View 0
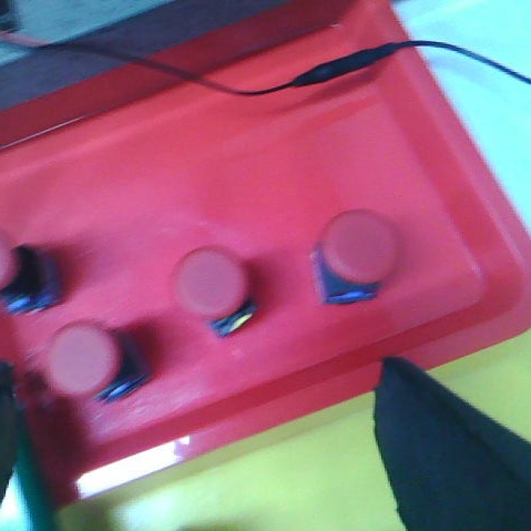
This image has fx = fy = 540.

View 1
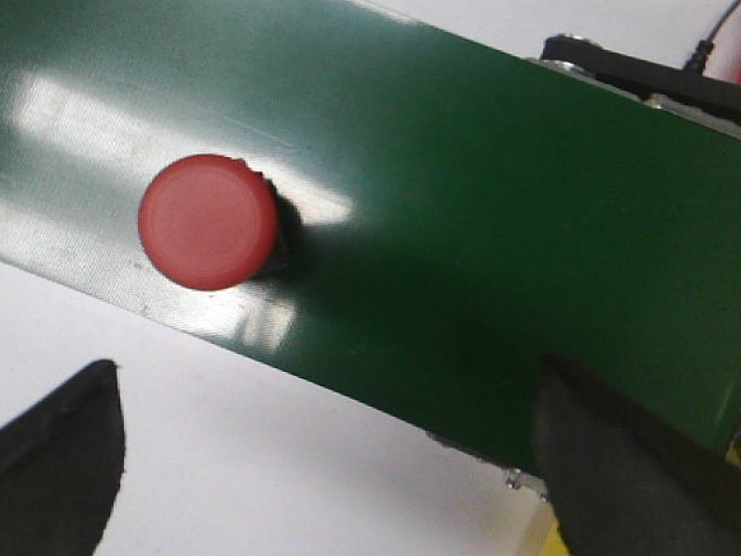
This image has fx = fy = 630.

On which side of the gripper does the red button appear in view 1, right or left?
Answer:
Left
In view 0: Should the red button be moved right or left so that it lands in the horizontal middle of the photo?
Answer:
Left
